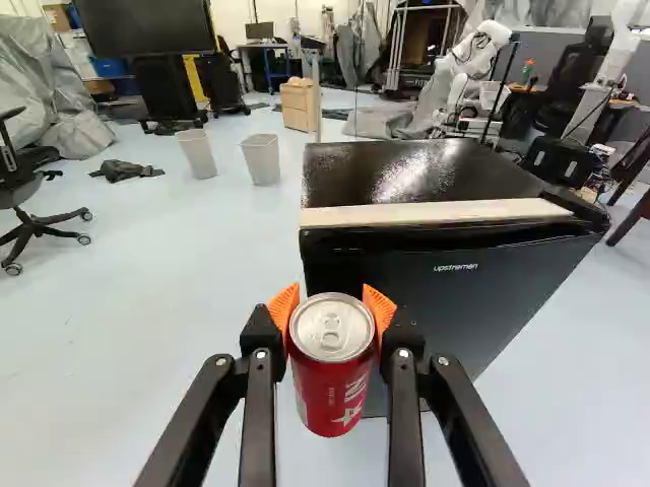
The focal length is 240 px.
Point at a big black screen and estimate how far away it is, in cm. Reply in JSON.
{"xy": [143, 26], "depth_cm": 267.2}
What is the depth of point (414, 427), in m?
0.09
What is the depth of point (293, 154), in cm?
286.0
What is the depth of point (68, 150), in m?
2.77
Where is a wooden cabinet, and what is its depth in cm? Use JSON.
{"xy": [297, 107], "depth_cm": 335.2}
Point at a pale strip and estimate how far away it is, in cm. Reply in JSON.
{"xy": [437, 212], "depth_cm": 38.3}
